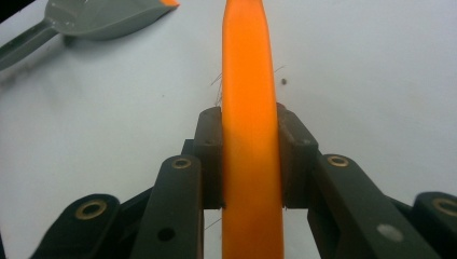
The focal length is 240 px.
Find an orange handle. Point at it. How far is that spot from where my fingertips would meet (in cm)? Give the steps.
Where the fingertips would meet: at (246, 143), depth ≈ 11.2 cm
Orange handle: at (252, 210), depth ≈ 8.0 cm
Ahead = object depth − fingertip depth = 8.0 − 11.2 = -3.2 cm
Right of the fingertips ≈ 0.0 cm
Down from the fingertips ≈ 2.1 cm
Total distance = √(ahead² + right² + down²) = √((-3.2)² + 0.0² + 2.1²) = 3.8 cm
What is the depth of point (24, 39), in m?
0.305
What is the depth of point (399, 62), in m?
0.211
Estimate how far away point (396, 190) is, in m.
0.169
